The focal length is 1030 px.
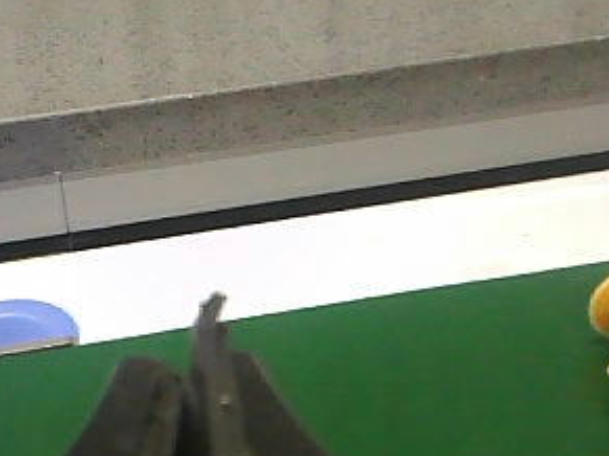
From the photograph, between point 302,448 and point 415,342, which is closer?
point 302,448

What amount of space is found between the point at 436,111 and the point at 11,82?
246 millimetres

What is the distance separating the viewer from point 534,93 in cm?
61.2

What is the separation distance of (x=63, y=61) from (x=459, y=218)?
25.1 cm

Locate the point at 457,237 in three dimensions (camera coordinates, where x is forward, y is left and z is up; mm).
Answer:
(602, -86, -5)

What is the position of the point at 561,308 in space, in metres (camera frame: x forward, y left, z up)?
(0.444, -0.105, -0.033)

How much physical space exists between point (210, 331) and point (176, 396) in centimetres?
6.8

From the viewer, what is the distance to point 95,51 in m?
0.609

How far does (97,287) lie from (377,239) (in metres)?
0.163

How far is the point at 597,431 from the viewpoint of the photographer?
15.25 inches

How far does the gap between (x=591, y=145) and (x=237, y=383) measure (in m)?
0.575

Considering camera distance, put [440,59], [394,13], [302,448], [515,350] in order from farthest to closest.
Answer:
1. [394,13]
2. [440,59]
3. [515,350]
4. [302,448]

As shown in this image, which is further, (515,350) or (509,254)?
(509,254)

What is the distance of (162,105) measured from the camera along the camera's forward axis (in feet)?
1.838

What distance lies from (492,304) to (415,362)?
0.165ft

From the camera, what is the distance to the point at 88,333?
53.8 centimetres

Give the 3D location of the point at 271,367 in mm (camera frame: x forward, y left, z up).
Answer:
(418, 14, -56)

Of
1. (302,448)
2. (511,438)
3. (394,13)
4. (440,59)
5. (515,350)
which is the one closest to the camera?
(302,448)

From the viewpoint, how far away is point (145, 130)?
56.7cm

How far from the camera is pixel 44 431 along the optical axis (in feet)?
1.276

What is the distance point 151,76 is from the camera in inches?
22.82

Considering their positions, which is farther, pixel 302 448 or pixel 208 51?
pixel 208 51

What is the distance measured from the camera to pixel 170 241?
605 millimetres
